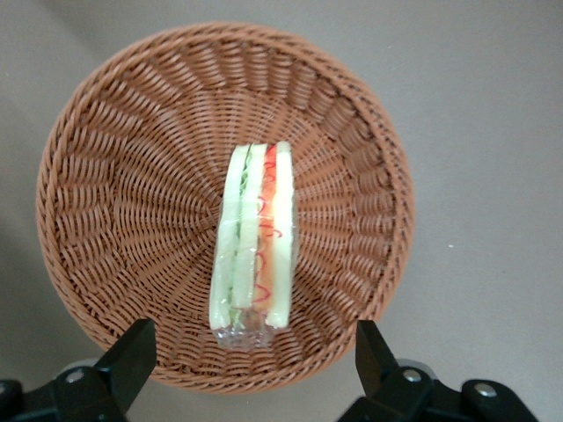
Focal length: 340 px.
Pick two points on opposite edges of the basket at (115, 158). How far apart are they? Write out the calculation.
Actual span ≈ 29.0 cm
Edges: (63, 112), (387, 302)
Span in the image = √((387 - 63)² + (302 - 112)²) = 376 px
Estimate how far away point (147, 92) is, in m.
0.275
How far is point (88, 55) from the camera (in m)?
0.297
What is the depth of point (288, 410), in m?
0.350
